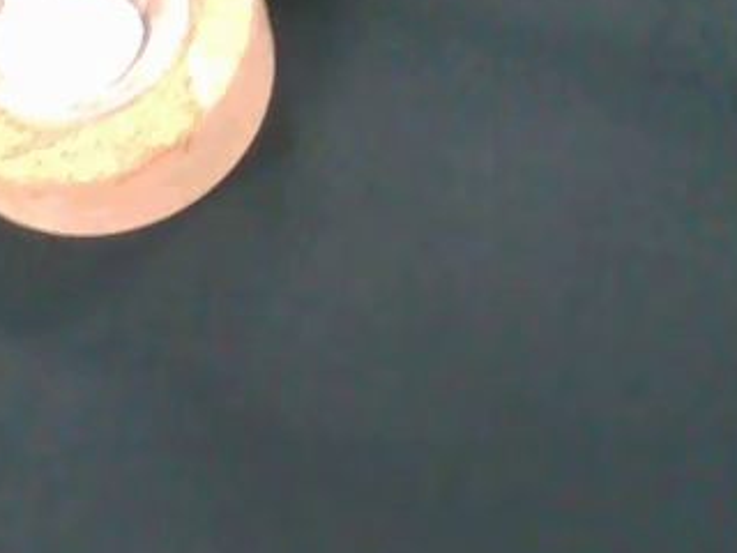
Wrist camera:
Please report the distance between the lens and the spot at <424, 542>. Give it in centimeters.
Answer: The depth is 28 cm.
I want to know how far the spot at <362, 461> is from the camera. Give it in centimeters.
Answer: Around 28 cm.
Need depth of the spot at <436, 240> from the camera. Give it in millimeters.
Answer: Maybe 297 mm.
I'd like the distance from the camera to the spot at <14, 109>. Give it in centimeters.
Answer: Roughly 28 cm from the viewpoint.
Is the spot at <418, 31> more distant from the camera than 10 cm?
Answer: Yes.
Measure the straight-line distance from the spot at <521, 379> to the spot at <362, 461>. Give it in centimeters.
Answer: ~4 cm
